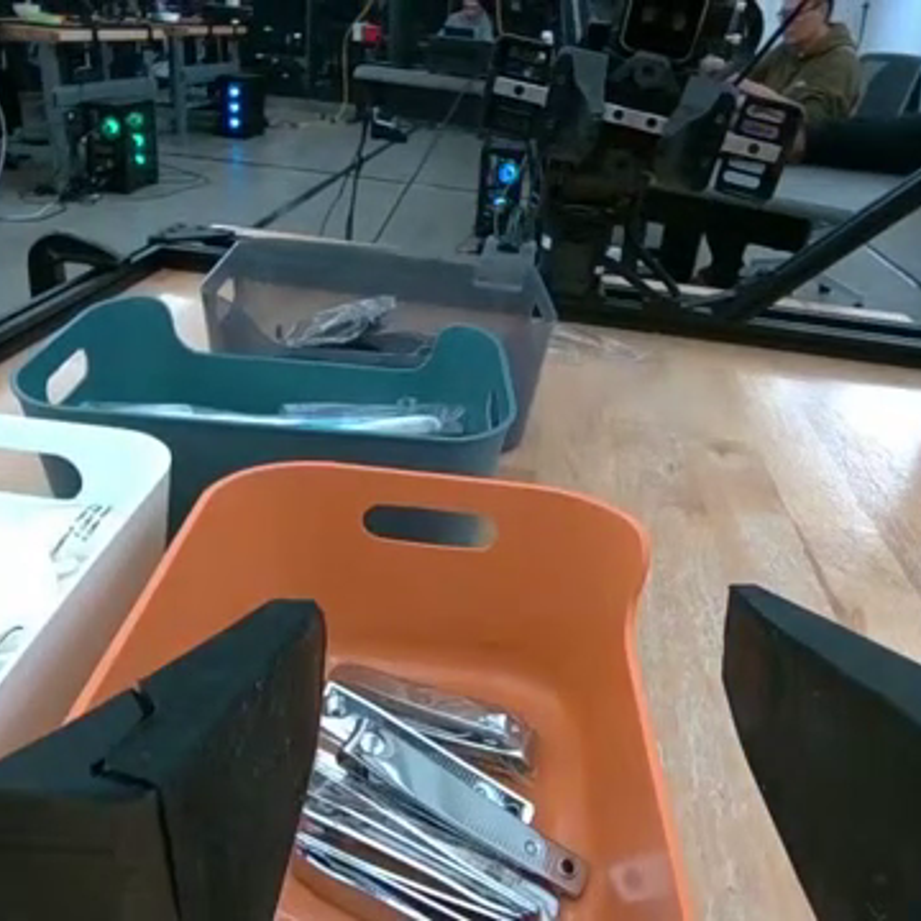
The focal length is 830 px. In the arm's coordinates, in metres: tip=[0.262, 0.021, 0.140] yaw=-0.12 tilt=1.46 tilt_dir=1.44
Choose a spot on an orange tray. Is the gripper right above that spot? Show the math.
Orange tray: pixel (497, 622)
Going straight down, the gripper lands: below the picture
Gap right in the picture: about 0.019 m
Gap up in the picture: about 0.158 m
Picture right, in the arm's axes = (cos(yaw), sin(yaw)) = (cos(-0.12), sin(-0.12)) = (0.993, -0.120)
Picture up, in the arm's axes = (-sin(yaw), cos(yaw)) = (0.120, 0.993)
Move = gap right * picture right + gap up * picture up = 0.019 * (0.993, -0.120) + 0.158 * (0.120, 0.993) = (0.038, 0.155) m
Goal = tip + move = (0.262, 0.021) + (0.038, 0.155) = (0.300, 0.176) m
Distance to move = sqrt(0.038^2 + 0.155^2) = 0.160 m
Lined up (within 0.02 m)? 0.160 >= 0.02, so no
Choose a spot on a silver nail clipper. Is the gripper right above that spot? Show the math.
Silver nail clipper: pixel (479, 730)
Going straight down, the gripper lands: below the picture
Gap right in the picture: about 0.013 m
Gap up in the picture: about 0.125 m
Picture right, in the arm's axes = (cos(yaw), sin(yaw)) = (cos(-0.12), sin(-0.12)) = (0.993, -0.120)
Picture up, in the arm's axes = (-sin(yaw), cos(yaw)) = (0.120, 0.993)
Move = gap right * picture right + gap up * picture up = 0.013 * (0.993, -0.120) + 0.125 * (0.120, 0.993) = (0.028, 0.123) m
Goal = tip + move = (0.262, 0.021) + (0.028, 0.123) = (0.290, 0.144) m
Distance to move = sqrt(0.028^2 + 0.123^2) = 0.126 m
Lined up (within 0.02 m)? 0.126 >= 0.02, so no
